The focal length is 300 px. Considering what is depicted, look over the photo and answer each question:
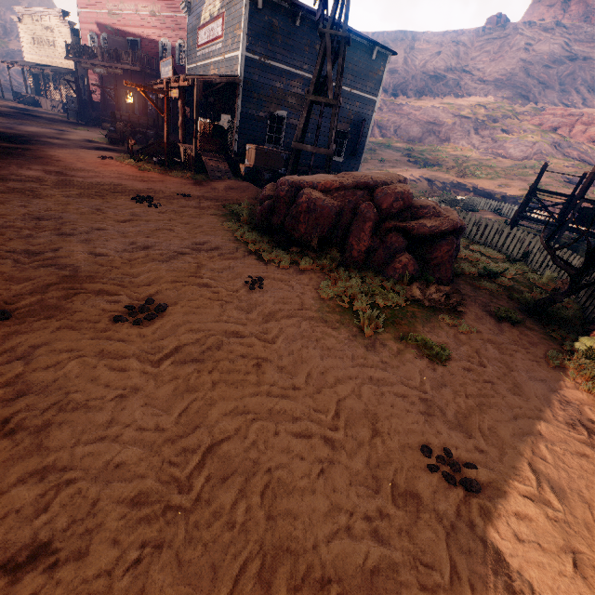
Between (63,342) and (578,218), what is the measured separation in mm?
19148

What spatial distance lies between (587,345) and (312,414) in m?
5.61

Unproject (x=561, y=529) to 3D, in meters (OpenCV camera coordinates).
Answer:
(2.19, 1.92, 2.47)

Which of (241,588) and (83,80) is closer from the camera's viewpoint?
(241,588)

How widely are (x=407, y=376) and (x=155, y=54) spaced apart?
3378cm

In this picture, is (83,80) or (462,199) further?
(83,80)

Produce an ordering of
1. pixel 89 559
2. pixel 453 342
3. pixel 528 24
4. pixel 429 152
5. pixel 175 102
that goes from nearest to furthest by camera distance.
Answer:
1. pixel 89 559
2. pixel 453 342
3. pixel 175 102
4. pixel 429 152
5. pixel 528 24

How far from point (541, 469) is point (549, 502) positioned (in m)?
0.36

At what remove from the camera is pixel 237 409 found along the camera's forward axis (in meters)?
2.93

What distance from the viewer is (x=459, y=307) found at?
219 inches

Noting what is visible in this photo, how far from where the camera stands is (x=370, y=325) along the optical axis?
4551 mm

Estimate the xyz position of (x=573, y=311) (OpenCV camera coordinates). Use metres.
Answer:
(6.47, 0.34, 6.98)

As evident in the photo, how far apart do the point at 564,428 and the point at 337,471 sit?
3.02m

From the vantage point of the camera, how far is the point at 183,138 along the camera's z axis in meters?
15.3

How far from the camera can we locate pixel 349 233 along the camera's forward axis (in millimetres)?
6746

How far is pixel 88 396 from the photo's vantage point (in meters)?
2.73

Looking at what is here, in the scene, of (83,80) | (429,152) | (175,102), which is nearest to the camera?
(175,102)

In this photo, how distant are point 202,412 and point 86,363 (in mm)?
1357

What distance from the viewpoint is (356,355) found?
4047 mm

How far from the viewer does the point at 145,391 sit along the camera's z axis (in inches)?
114

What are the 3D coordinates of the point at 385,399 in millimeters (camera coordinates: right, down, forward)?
(1006, 1166, 3408)

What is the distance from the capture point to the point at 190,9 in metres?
17.8

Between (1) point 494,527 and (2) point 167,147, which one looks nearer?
(1) point 494,527
